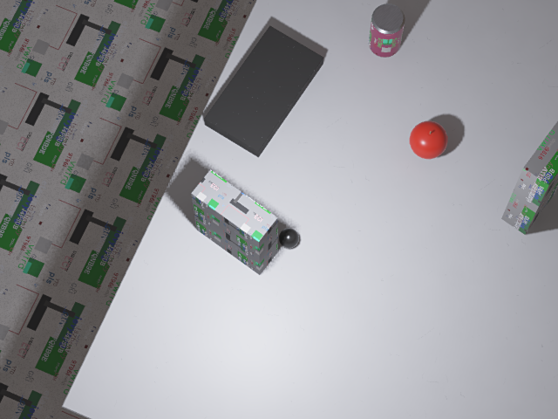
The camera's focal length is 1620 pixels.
The distance from the camera to the can at (386, 30) comes out to 3.2 meters.
The distance from the box at (263, 91) to point (551, 139) is 0.6 meters.
The depth at the box at (263, 91) is 3.2 meters.
The depth at the ball at (289, 237) is 3.1 meters.
Point (261, 90) appears at a camera distance of 3.2 meters.
In camera coordinates, point (382, 8) has a depth of 3.2 meters.
